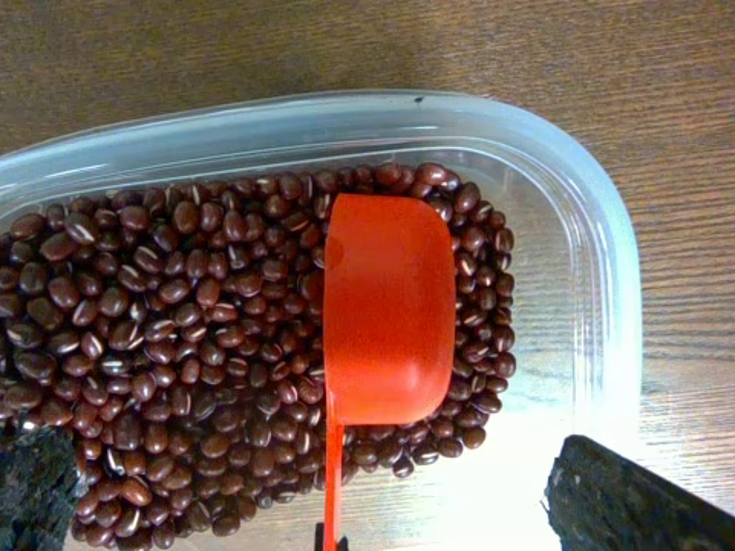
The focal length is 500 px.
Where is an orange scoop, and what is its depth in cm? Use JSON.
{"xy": [388, 247], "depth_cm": 10.8}
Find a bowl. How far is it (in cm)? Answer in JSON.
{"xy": [466, 505], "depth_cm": 19.7}
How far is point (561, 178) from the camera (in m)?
0.098
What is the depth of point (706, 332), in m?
0.179
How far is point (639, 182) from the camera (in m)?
0.168
